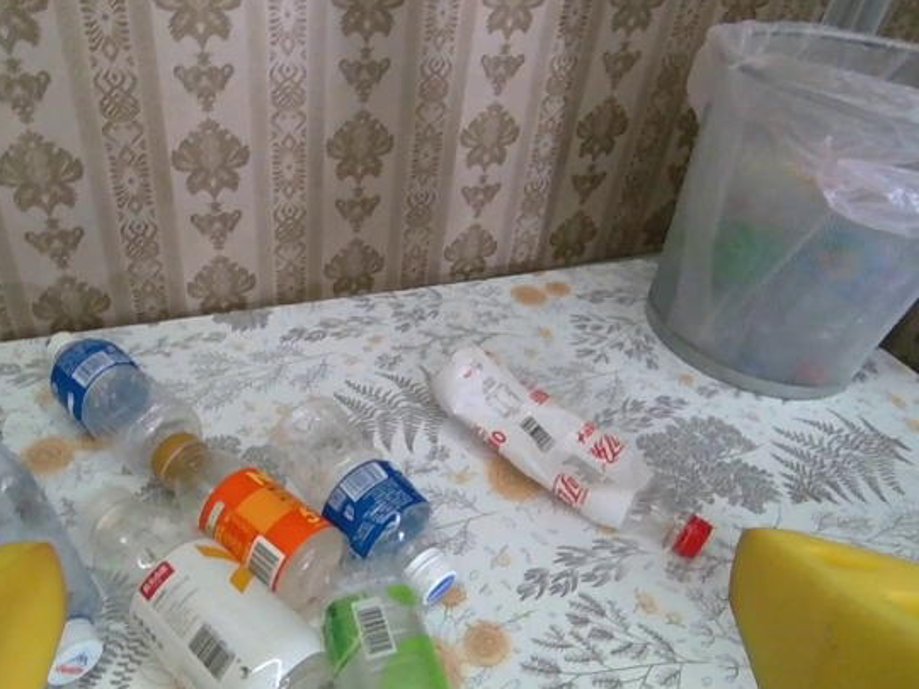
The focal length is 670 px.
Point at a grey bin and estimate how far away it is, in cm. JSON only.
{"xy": [792, 240], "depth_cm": 53.7}
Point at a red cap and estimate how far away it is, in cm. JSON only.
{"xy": [693, 536], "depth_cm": 46.8}
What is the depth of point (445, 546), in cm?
47.4
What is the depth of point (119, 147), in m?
0.557
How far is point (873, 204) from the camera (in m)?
0.484
